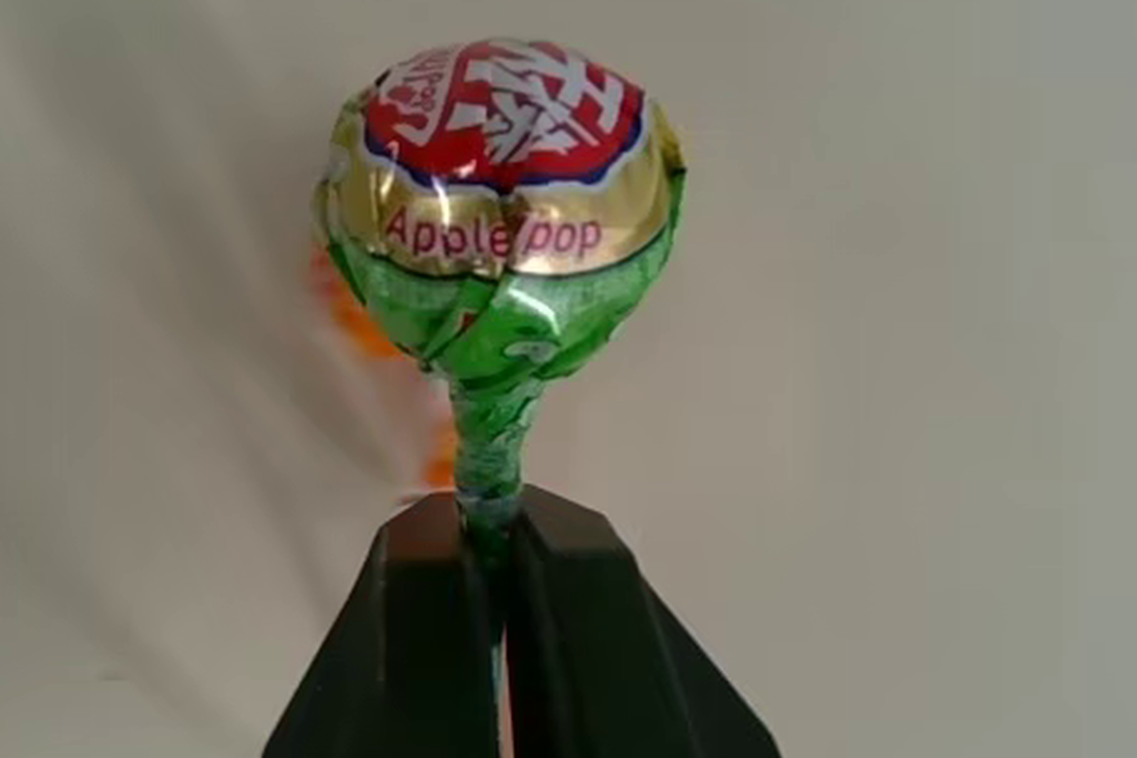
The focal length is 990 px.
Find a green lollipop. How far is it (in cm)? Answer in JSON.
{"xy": [499, 215], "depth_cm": 7.3}
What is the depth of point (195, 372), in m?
0.136
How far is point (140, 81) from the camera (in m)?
0.132
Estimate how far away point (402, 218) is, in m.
0.075
